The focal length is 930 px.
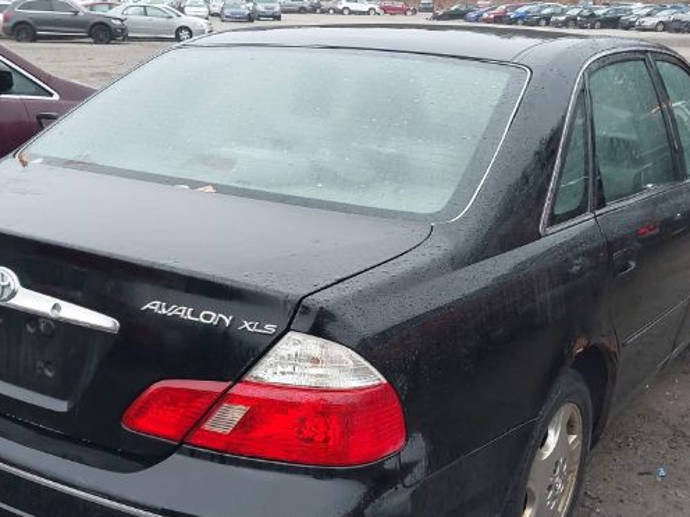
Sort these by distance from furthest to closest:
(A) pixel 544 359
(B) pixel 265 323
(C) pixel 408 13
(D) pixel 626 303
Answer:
(C) pixel 408 13 → (D) pixel 626 303 → (A) pixel 544 359 → (B) pixel 265 323

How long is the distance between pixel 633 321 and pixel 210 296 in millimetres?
1752

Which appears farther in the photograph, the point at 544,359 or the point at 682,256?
the point at 682,256

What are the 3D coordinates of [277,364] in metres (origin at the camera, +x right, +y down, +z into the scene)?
(-0.14, 0.21, 1.84)

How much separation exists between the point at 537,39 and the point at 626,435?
5.79 ft

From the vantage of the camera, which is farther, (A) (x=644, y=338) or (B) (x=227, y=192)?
(A) (x=644, y=338)

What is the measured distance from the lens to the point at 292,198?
98.1 inches

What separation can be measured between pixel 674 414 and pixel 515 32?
194cm

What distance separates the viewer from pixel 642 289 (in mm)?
3144

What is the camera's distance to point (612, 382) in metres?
3.06

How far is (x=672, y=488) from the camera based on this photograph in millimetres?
3486

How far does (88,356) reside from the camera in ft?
6.60

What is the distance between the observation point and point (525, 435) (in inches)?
95.2

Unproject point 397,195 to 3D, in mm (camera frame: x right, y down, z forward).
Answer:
(136, -165, 2457)

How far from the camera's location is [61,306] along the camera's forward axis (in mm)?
2016

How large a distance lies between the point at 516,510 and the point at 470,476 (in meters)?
0.38

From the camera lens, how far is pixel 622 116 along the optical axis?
10.7 feet

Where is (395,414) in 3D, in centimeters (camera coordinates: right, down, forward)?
(11, 33, 193)

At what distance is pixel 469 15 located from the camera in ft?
212

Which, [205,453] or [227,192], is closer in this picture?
[205,453]

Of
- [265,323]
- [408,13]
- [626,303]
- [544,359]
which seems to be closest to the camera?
[265,323]

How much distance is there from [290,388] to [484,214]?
782 millimetres

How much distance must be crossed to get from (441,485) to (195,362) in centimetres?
64
